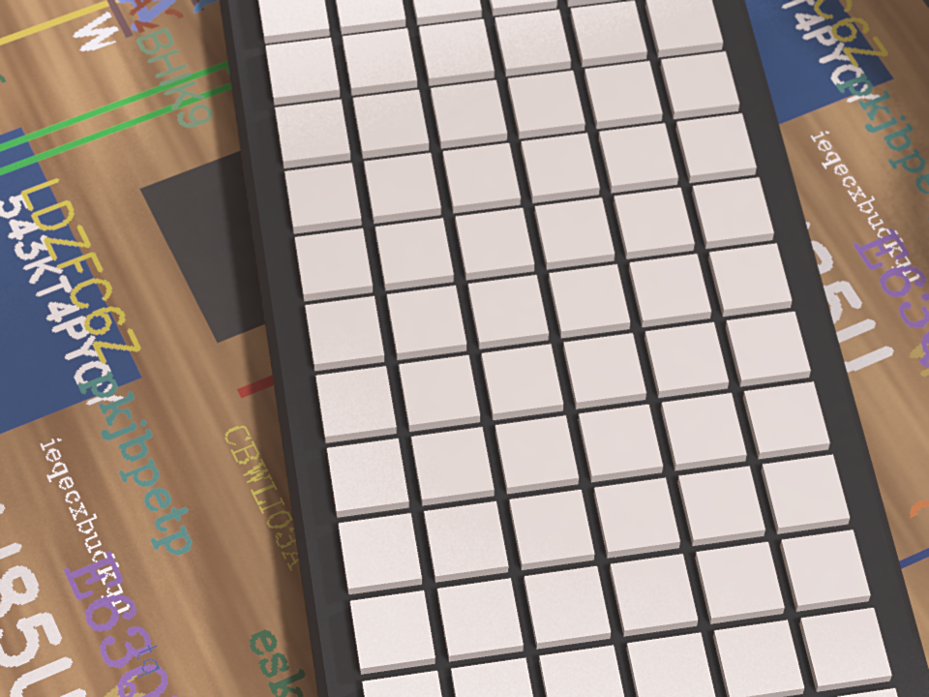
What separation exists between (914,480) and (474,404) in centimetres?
10.3

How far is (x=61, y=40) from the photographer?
65.7 cm

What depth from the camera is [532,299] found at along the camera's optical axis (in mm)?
598

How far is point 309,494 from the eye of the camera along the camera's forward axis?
0.57 metres

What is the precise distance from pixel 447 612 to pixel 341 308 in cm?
8.1

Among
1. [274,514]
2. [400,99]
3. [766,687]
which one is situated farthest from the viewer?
[400,99]

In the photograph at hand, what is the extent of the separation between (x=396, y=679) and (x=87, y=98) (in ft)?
0.60

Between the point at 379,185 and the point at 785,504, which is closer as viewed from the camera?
the point at 785,504

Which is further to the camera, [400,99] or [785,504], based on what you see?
[400,99]

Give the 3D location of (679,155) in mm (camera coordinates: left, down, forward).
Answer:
(-52, -46, 623)

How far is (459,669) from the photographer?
550 millimetres

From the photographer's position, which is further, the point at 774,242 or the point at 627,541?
the point at 774,242

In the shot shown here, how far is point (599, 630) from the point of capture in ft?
1.82

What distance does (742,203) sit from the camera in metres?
0.61

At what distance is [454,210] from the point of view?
61.3cm

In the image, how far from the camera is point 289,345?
59.5 cm

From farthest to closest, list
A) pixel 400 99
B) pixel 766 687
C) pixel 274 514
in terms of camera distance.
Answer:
pixel 400 99 → pixel 274 514 → pixel 766 687

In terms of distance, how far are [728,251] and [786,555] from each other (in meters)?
0.08

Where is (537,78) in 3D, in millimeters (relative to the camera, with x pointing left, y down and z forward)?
(-18, -66, 631)

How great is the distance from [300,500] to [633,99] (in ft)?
0.44

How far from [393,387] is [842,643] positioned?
0.12 metres

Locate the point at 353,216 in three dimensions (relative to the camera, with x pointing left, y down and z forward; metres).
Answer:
(0.026, -0.031, 0.610)

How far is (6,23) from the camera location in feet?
2.17
